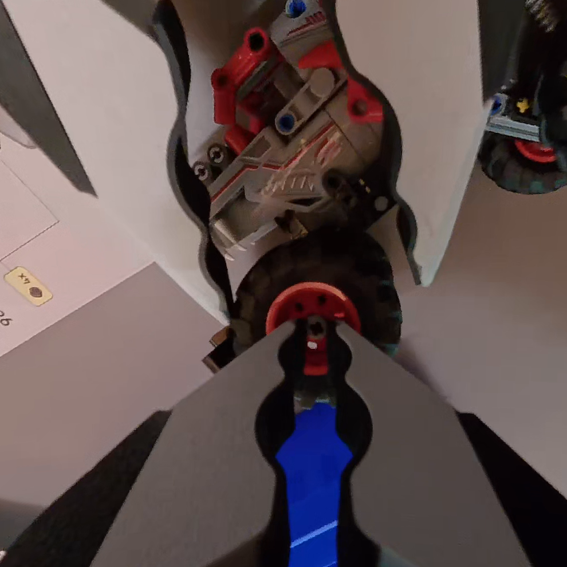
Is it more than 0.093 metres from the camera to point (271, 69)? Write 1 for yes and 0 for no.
1
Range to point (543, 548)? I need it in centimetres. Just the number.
6.0
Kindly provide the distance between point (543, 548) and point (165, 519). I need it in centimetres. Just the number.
5.9
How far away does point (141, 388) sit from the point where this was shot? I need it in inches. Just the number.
11.3
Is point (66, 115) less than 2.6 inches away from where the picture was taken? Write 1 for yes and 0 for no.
0
